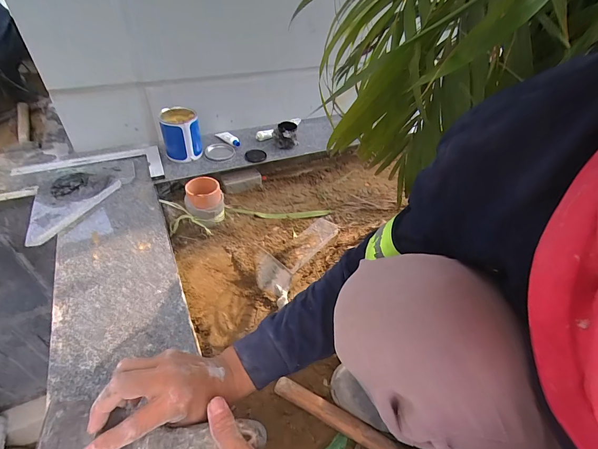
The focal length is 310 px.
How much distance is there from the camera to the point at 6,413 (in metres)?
1.257

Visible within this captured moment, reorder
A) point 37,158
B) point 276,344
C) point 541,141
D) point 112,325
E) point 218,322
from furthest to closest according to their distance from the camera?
point 37,158 → point 218,322 → point 112,325 → point 276,344 → point 541,141

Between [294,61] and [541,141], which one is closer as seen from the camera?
[541,141]

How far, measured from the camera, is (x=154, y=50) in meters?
0.849

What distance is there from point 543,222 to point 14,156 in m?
1.225

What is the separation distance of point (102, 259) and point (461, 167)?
678mm

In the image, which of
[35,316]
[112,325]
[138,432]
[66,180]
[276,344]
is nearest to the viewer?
[138,432]

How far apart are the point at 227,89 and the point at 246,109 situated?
0.141 meters

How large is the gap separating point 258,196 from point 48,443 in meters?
0.761

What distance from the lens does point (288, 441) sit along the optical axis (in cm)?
52.1

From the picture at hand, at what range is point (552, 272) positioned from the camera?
17.6cm

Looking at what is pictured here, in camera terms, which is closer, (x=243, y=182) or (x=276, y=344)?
(x=276, y=344)

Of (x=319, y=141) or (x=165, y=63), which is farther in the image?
(x=319, y=141)

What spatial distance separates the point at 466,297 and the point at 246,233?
27.17 inches

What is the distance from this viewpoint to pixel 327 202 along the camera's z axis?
0.998 m

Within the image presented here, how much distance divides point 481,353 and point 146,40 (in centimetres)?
96.6

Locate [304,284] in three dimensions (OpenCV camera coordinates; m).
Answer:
(0.013, 0.141, 0.736)

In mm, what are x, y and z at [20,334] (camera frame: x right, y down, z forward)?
(-947, 372, 1065)

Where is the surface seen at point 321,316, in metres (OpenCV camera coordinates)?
(0.026, 0.109, 0.371)

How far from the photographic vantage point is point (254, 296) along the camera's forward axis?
27.78 inches

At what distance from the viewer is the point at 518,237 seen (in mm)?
196

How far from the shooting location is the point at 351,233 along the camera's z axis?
80.9 cm

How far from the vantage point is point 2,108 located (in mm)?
1181
